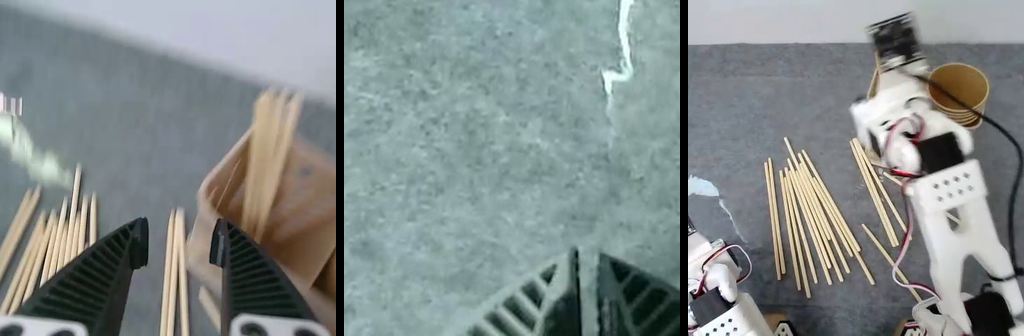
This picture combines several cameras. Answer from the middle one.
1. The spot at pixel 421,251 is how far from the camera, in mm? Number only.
159
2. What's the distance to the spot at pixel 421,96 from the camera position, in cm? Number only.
16.8
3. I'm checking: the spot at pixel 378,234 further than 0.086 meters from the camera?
Yes
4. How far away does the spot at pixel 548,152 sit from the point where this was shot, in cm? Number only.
16.1
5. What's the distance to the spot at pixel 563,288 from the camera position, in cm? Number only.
11.8
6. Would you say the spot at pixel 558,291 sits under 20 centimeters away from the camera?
Yes
